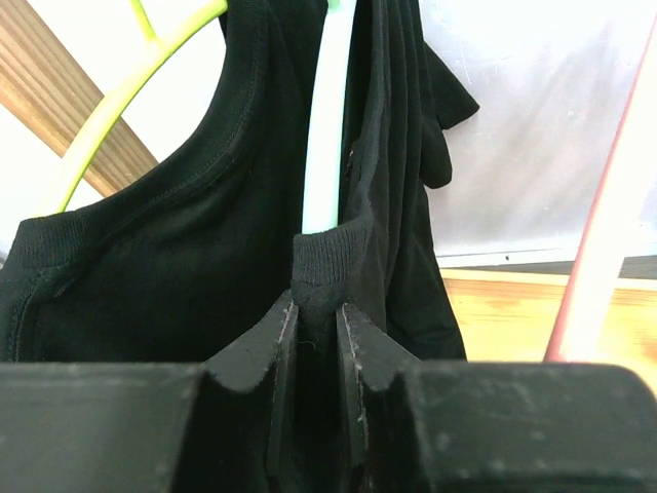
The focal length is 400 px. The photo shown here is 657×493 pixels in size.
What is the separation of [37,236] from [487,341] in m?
0.54

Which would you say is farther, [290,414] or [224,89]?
[224,89]

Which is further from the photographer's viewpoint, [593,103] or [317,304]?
[593,103]

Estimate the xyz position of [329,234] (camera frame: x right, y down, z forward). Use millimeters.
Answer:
(2, -5, 129)

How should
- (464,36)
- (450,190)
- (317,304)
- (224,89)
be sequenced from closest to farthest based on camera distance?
(317,304) < (224,89) < (464,36) < (450,190)

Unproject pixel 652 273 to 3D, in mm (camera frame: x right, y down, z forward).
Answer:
(479, 33, 580)

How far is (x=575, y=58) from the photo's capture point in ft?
1.25

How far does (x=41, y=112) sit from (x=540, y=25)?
395mm

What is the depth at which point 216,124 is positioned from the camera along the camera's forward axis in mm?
197

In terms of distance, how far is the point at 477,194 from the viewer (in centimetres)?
54.0

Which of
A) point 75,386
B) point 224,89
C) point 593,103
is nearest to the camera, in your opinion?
point 75,386

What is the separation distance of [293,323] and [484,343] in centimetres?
51.4

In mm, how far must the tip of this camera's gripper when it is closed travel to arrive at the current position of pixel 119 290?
97

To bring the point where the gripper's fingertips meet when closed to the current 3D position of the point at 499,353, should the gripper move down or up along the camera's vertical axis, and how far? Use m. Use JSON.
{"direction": "down", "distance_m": 0.122}

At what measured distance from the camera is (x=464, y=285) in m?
0.58

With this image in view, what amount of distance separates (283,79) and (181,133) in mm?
308

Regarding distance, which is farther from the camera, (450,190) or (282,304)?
(450,190)

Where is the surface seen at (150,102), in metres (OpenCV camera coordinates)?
(-0.196, -0.169, 0.453)

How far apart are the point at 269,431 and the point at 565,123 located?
49.7cm

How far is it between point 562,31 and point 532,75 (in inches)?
1.74

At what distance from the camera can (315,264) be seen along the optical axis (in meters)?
0.13

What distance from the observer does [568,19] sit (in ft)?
1.15

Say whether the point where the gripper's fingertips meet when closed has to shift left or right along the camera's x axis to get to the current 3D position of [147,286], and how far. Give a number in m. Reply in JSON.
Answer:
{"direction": "left", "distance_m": 0.082}

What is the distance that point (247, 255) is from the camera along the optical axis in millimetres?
230

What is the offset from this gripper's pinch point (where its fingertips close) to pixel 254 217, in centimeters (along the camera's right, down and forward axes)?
(-3.7, -3.7, 7.9)

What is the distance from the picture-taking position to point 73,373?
3.4 cm

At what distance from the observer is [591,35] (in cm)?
36.2
